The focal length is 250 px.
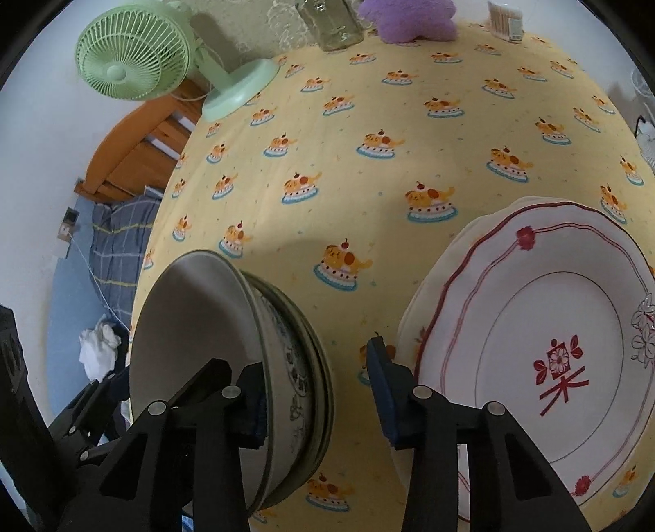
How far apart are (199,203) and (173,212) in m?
0.065

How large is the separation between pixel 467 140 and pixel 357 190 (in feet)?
0.363

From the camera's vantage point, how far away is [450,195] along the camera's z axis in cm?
16.5

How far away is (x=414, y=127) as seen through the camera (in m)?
0.191

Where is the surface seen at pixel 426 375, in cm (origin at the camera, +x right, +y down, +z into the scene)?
(4.5, 4.2, 10.0)

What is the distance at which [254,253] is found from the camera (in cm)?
22.5

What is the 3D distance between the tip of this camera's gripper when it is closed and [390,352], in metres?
0.051

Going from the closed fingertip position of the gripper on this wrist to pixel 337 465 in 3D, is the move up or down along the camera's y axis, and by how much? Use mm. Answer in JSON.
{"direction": "down", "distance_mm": 100}

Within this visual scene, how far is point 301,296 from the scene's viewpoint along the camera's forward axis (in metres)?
0.195

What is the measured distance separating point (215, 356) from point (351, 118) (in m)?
0.250

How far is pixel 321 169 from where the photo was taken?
219 mm

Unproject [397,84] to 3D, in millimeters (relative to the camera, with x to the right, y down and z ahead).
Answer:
(81, -222, 213)

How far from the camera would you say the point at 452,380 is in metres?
0.100

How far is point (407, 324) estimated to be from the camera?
12.1cm

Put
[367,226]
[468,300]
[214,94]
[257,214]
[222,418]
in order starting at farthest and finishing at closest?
[214,94] → [257,214] → [367,226] → [468,300] → [222,418]

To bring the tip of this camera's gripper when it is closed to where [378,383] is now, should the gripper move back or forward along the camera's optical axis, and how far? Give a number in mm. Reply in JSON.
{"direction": "back", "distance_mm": 39}

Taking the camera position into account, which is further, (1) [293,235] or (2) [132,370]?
(1) [293,235]

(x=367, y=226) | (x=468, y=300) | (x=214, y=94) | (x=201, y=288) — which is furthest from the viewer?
(x=214, y=94)

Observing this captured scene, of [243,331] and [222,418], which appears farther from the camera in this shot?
[243,331]

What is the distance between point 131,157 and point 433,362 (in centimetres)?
100.5

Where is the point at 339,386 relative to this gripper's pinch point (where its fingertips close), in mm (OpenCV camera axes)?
(8, 38, 36)

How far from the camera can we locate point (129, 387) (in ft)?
0.362

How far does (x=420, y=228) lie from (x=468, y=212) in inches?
1.54

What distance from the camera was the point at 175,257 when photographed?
280 mm

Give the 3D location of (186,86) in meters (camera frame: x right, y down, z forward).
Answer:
(-0.328, -0.458, 0.397)

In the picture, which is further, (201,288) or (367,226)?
(367,226)
